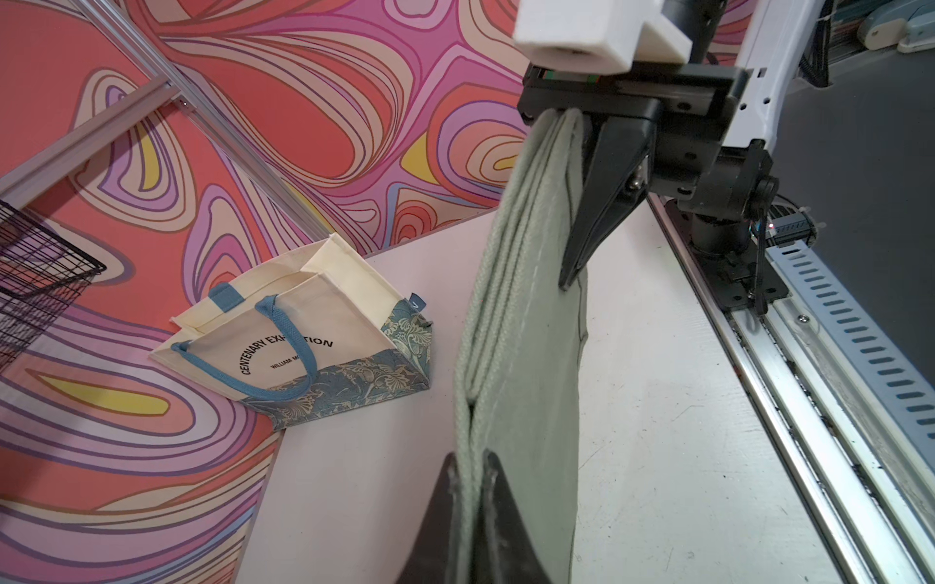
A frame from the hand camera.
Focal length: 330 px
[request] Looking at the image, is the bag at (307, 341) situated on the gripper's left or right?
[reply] Left.
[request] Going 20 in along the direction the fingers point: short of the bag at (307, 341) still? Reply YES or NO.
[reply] NO.
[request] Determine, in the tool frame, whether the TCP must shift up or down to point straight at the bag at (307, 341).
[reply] Down.
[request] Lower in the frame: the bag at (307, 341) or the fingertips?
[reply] The fingertips.
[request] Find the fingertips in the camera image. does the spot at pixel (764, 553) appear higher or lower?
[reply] Lower.
